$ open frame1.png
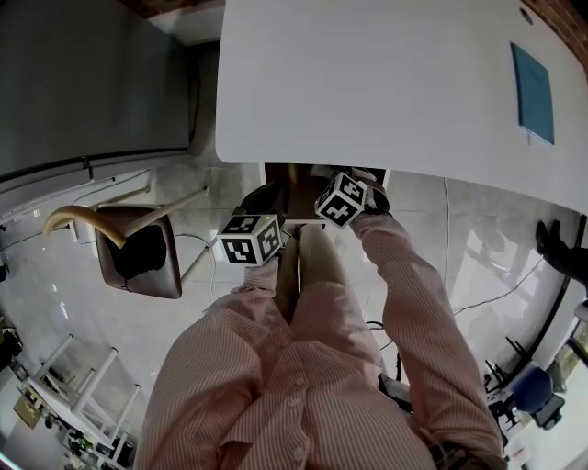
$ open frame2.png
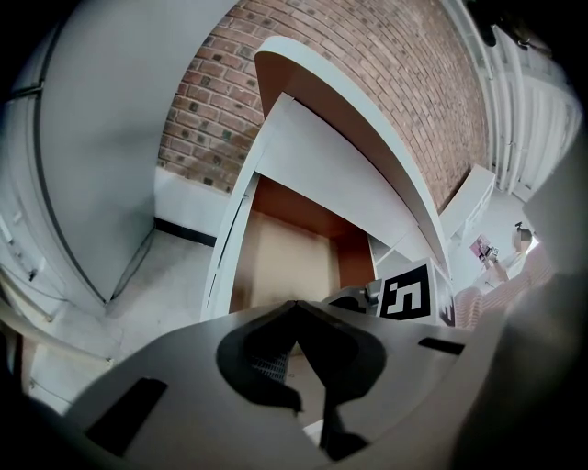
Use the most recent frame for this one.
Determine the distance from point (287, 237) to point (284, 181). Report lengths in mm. 175
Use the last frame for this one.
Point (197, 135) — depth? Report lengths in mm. 457
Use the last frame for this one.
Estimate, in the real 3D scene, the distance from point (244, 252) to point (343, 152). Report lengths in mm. 216
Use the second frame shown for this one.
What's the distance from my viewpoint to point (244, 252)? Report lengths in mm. 243
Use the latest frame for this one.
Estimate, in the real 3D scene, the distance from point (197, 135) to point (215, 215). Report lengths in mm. 401
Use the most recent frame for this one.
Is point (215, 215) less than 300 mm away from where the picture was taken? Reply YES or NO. NO
